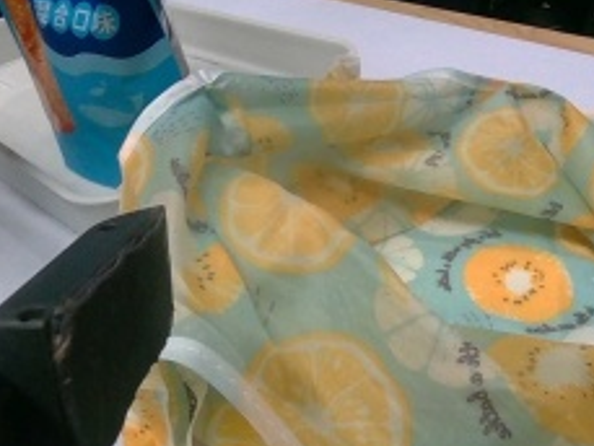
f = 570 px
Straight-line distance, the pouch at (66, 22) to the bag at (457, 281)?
8.5in
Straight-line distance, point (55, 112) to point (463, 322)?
9.7in
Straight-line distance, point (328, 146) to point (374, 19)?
12.5in
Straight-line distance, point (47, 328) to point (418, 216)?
9.4in
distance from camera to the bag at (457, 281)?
9.8in
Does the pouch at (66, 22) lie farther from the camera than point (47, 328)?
yes
